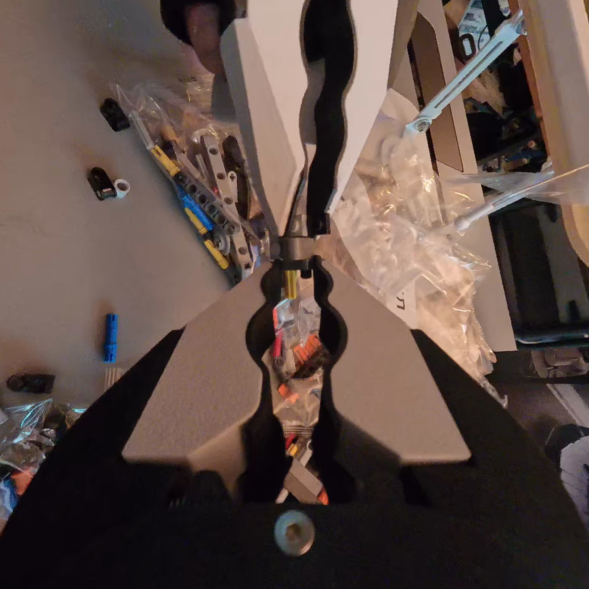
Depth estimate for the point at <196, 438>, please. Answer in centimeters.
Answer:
6.6 cm
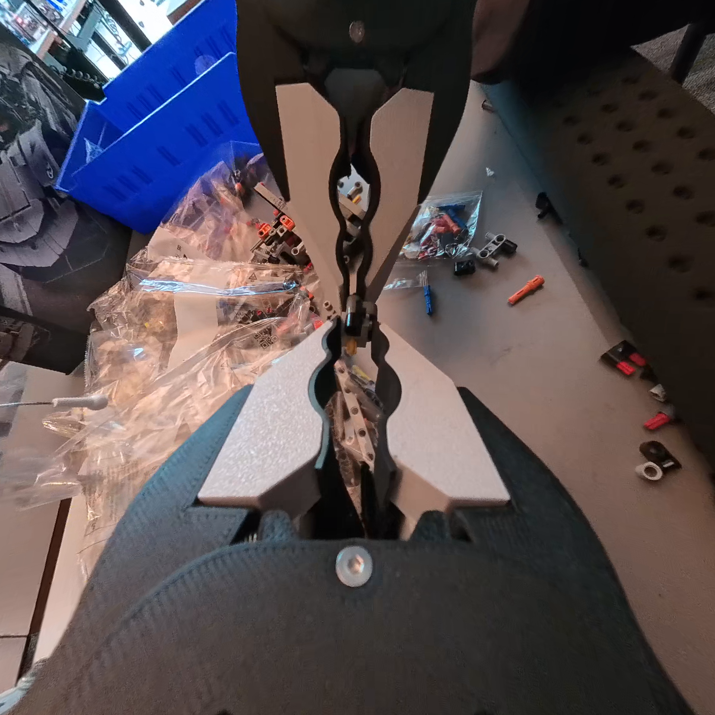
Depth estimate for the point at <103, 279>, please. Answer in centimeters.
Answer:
41.8 cm
